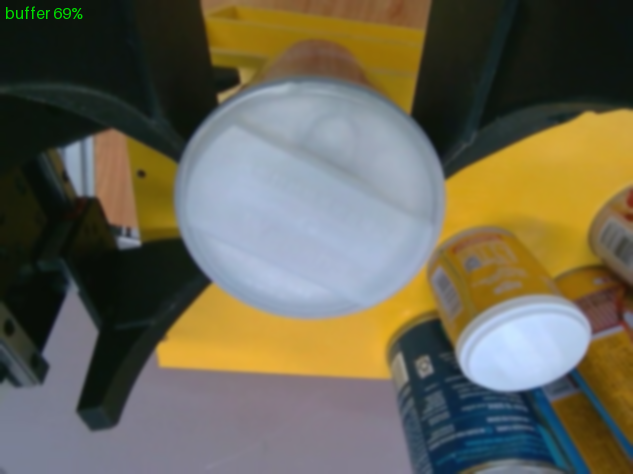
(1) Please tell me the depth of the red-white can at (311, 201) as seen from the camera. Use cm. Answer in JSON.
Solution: {"result_cm": 9.4}
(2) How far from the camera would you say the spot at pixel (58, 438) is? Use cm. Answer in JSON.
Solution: {"result_cm": 42.9}
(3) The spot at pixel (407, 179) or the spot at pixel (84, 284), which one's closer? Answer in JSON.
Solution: {"result": "spot at pixel (407, 179)"}
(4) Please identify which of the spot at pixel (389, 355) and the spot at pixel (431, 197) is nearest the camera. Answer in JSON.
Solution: {"result": "spot at pixel (431, 197)"}
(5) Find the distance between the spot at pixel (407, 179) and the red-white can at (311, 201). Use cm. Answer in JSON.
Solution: {"result_cm": 2.4}
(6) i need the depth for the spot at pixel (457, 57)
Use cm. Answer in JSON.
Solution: {"result_cm": 8.8}
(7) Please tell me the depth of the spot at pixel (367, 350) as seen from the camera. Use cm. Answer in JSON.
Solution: {"result_cm": 30.2}
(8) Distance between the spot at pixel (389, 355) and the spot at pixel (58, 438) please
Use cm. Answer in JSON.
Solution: {"result_cm": 39.5}
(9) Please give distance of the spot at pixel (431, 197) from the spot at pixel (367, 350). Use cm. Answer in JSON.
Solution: {"result_cm": 23.1}
